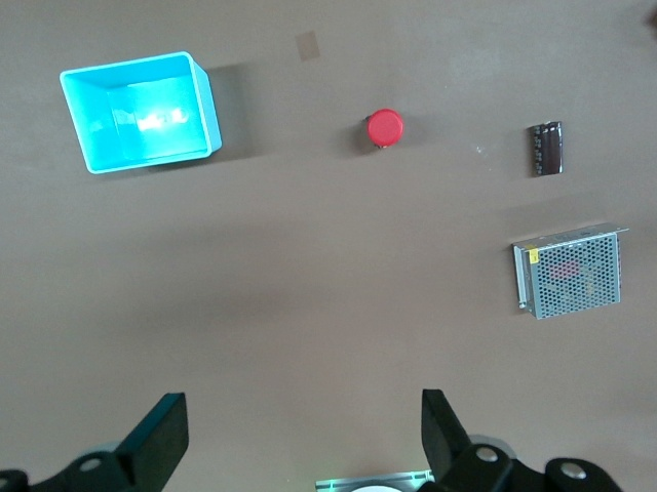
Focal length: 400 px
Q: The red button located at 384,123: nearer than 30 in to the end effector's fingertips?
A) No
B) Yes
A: B) Yes
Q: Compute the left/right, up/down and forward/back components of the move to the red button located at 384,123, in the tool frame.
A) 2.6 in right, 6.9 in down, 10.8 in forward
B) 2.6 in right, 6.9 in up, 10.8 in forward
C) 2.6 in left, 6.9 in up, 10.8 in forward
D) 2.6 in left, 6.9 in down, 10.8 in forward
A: B) 2.6 in right, 6.9 in up, 10.8 in forward
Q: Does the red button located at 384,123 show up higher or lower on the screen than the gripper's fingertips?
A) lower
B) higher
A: B) higher
